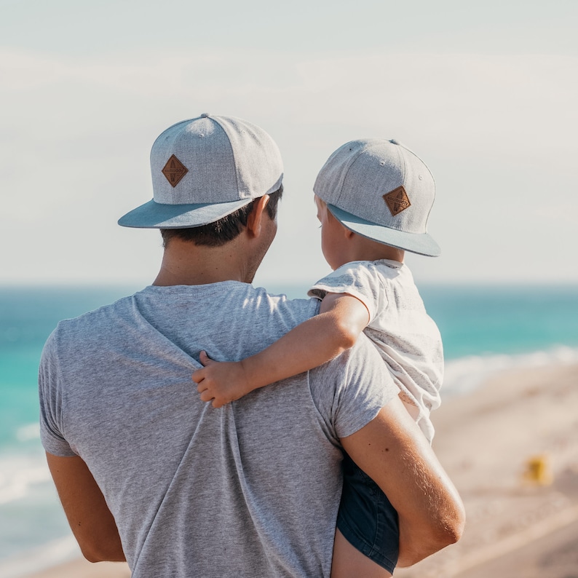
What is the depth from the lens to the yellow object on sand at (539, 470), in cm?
1159.4
